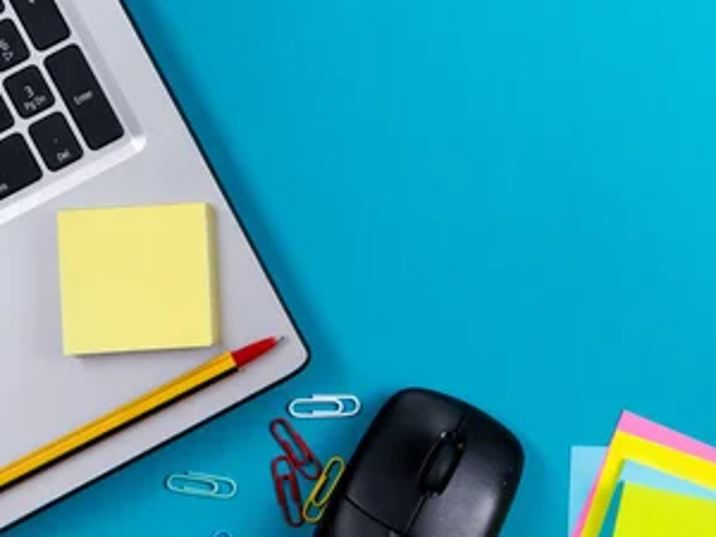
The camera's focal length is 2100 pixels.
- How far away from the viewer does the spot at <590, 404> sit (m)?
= 0.751
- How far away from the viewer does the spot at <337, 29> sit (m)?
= 0.748
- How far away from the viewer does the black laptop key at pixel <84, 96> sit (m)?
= 0.705
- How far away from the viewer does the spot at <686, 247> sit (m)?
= 0.759
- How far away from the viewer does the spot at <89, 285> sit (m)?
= 0.709
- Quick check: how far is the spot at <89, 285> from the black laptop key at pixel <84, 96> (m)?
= 0.064
